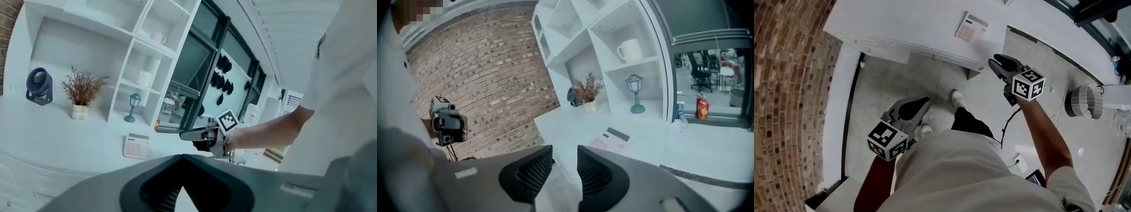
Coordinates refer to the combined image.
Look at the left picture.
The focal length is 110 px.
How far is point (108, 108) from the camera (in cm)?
74.7
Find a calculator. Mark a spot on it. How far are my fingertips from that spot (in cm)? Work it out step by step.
Where the fingertips would meet: at (184, 152), depth ≈ 11.0 cm
Calculator: at (136, 146), depth ≈ 46.2 cm
Ahead = object depth − fingertip depth = 46.2 − 11.0 = 35.2 cm
Right of the fingertips ≈ -19.1 cm
Down from the fingertips ≈ 14.9 cm
Total distance = √(ahead² + right² + down²) = √(35.2² + (-19.1)² + 14.9²) = 42.7 cm
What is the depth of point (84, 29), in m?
0.544
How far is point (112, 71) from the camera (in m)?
0.737
